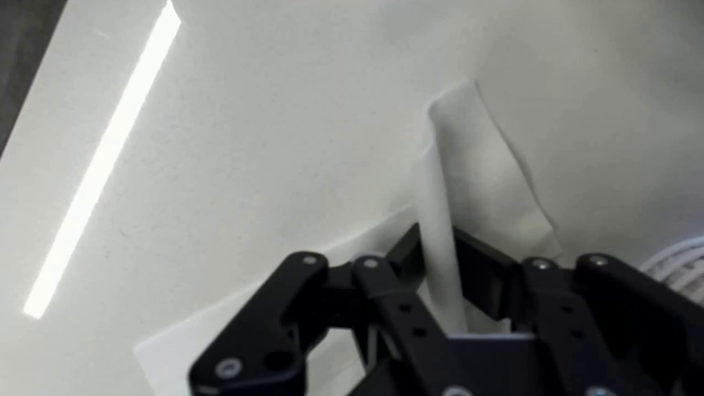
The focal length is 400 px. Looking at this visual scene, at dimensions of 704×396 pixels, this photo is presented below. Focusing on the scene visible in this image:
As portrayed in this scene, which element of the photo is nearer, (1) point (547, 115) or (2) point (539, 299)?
(2) point (539, 299)

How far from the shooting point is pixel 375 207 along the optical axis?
16.5cm

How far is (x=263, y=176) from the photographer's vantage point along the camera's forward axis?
164 mm

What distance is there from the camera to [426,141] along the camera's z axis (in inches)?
6.22

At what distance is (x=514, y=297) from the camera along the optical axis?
0.128 metres

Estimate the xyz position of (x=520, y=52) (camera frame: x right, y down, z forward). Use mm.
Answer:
(63, -56, 154)

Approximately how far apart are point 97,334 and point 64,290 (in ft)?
0.078

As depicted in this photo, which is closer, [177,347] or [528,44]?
[528,44]

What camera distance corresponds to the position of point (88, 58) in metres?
0.160

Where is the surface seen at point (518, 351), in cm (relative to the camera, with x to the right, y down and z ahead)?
(3.6, 3.4, 9.0)

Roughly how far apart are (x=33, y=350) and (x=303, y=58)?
0.573 ft

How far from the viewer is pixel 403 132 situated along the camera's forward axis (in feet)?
0.524

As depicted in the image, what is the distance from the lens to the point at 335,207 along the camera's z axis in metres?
0.165

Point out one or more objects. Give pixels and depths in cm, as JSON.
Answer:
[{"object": "counter", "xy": [263, 143], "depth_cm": 16.2}, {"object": "tissue paper", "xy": [487, 176], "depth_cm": 16.1}]

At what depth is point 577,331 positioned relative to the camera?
3.42 inches

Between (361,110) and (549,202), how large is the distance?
0.084m

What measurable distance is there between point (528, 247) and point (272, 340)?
0.117m

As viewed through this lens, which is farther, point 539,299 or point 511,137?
point 511,137
